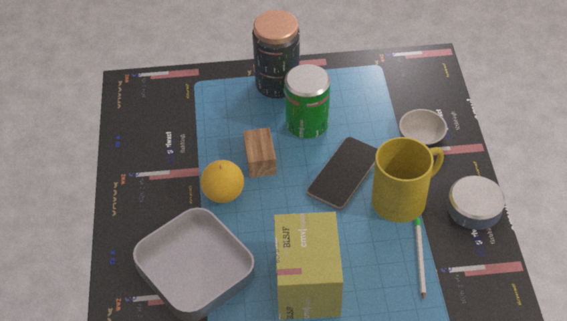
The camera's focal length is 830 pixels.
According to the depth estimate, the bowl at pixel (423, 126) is 1.41 m from the camera.
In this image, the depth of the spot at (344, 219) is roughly 1.29 m.
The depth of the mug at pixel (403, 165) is 1.31 m.
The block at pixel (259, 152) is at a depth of 1.33 m.
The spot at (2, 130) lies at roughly 2.70 m from the camera.
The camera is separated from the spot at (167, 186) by 1.34 m.
